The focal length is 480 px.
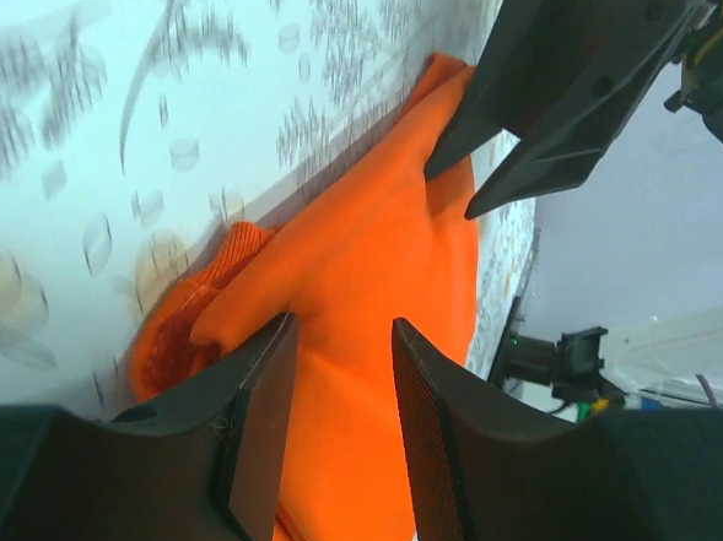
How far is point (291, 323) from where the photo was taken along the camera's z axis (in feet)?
0.449

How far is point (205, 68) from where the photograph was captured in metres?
0.115

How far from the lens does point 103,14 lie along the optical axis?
0.293ft

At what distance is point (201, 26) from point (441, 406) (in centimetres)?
10.0

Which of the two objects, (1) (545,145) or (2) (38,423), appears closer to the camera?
(2) (38,423)

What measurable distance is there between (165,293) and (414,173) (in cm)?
14.1

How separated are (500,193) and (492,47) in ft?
0.237

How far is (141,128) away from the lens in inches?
3.98

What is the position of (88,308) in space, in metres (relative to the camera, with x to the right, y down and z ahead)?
(-0.056, 0.008, 0.096)

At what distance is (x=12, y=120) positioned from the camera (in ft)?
0.255

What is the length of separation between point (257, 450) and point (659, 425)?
7.0 centimetres

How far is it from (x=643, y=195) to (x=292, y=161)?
2.522 feet

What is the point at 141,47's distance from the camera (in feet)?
0.321

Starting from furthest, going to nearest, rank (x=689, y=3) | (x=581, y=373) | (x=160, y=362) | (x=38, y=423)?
(x=581, y=373) → (x=689, y=3) → (x=160, y=362) → (x=38, y=423)

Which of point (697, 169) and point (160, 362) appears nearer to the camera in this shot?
point (160, 362)

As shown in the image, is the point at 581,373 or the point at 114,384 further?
the point at 581,373

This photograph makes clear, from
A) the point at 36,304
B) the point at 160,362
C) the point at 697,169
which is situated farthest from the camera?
the point at 697,169

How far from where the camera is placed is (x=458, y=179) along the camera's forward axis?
11.22 inches

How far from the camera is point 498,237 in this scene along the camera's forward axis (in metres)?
0.516

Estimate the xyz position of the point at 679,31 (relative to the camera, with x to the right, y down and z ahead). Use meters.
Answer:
(0.132, -0.099, 0.201)

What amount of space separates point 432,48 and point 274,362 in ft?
0.689

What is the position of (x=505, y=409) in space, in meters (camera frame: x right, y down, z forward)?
(0.023, 0.022, 0.077)

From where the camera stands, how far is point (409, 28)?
0.732 ft
